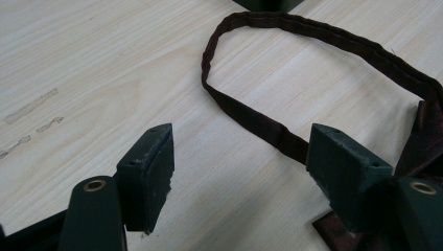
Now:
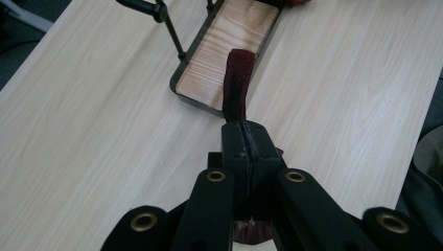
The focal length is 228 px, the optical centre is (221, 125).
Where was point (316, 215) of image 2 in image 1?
on the gripper
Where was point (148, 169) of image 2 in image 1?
[116, 48]
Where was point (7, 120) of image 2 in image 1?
out of view
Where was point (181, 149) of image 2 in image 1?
[179, 36]
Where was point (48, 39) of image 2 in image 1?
out of view
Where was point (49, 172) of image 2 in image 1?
out of view
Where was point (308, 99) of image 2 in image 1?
[412, 30]
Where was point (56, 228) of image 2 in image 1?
out of view
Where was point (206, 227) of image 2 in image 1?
on the gripper
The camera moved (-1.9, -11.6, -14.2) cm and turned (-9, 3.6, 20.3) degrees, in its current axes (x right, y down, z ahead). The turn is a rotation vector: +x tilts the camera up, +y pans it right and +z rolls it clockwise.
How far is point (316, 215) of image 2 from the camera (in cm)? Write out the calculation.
Same point in image 1: it moves with the camera, so can't triangulate
Estimated depth ≈ 5.7 cm
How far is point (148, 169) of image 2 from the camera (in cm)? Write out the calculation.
Same point in image 1: (116, 48)
Lens distortion: small
Corrected for the turn = (116, 48) rotated by (9, -3.6, -20.3) degrees = (63, 52)
Parallax in y = 52 − 169 = -117 px
Pixels from centre = 52 − 125 = -73 px
Depth = (focal length × move down − pixels from centre × move ahead) ÷ parallax = (228 × (-11.6) − (-73) × (-14.2)) ÷ (-117) = (-2644.8 − 1036.6) ÷ (-117) = -3681.4 ÷ (-117) = 31.5 cm
